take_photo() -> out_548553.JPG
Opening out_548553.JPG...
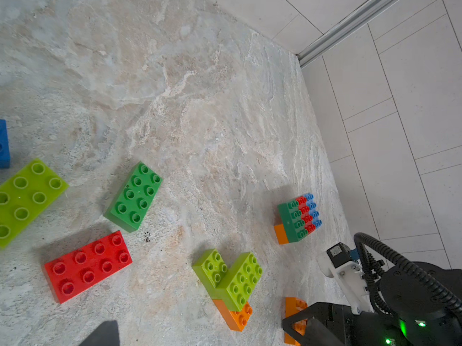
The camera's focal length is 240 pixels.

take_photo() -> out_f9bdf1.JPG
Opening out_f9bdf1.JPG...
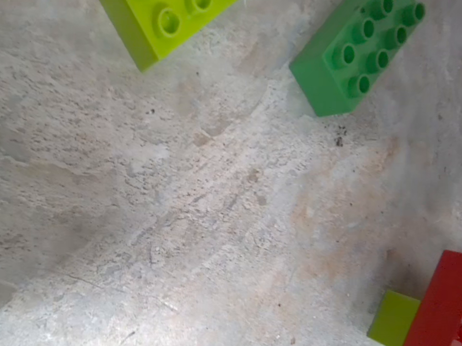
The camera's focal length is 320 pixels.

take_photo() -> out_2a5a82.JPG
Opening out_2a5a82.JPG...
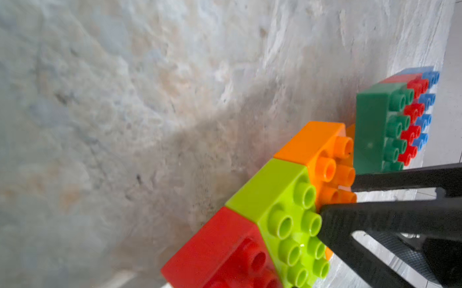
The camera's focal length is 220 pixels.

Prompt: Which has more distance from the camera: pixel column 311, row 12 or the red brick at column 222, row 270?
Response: pixel column 311, row 12

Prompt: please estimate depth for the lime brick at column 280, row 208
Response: 3.4 inches

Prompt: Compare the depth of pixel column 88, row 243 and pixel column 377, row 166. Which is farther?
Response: pixel column 377, row 166

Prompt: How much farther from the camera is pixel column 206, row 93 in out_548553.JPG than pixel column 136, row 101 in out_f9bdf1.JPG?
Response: 10.3 inches

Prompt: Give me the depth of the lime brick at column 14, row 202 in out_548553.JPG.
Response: 6.3 inches

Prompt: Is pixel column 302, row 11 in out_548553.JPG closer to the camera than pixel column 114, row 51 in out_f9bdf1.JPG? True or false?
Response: false

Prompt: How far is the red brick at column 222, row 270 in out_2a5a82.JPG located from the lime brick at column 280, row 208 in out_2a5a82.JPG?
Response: 1.2 inches

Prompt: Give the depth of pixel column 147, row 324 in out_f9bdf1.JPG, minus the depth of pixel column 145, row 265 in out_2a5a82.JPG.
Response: 2.1 inches

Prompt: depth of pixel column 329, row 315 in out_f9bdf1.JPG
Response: 8.0 inches

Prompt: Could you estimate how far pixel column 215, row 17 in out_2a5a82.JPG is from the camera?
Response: 3.6 inches

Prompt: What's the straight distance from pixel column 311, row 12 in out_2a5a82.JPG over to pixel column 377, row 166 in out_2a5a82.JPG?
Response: 3.9 inches

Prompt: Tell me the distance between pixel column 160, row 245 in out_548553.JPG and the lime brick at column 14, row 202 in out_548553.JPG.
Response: 5.3 inches

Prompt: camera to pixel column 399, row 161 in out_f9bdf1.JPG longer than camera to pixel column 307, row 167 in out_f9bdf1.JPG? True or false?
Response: true

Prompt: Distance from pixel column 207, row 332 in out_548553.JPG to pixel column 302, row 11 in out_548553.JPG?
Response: 26.4 inches

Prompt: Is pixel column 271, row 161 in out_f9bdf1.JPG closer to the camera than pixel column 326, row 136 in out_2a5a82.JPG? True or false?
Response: false

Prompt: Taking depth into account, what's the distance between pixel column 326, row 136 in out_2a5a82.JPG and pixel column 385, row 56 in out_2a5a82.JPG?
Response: 5.5 inches

